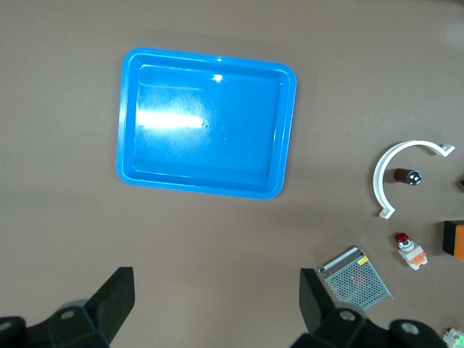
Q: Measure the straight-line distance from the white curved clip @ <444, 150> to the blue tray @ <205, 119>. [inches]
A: 19.4 in
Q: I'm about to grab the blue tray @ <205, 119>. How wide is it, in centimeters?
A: 33.1 cm
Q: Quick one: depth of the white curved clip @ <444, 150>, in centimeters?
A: 57.1 cm
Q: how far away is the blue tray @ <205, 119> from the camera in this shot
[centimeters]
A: 57.1 cm
